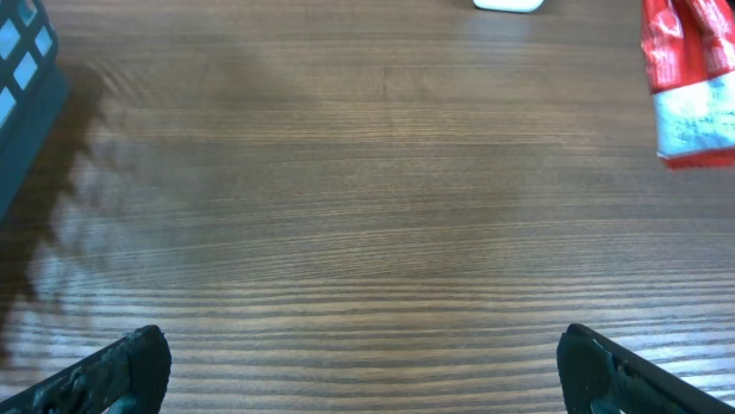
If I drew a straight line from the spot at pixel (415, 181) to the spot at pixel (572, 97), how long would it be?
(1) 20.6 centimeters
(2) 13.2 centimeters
1

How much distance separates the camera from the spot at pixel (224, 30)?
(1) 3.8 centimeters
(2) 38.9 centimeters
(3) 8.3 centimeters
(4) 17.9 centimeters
2

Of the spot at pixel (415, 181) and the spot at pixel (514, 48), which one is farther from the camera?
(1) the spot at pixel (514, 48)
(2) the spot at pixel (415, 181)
1

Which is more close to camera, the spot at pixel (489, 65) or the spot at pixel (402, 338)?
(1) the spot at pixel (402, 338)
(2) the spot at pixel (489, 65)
1

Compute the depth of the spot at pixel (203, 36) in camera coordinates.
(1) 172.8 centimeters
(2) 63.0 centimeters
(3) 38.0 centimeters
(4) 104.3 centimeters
3

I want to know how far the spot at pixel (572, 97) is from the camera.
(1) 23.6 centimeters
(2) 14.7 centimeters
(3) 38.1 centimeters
3

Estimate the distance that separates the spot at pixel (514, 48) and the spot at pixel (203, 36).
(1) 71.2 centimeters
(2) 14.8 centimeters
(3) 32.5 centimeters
3

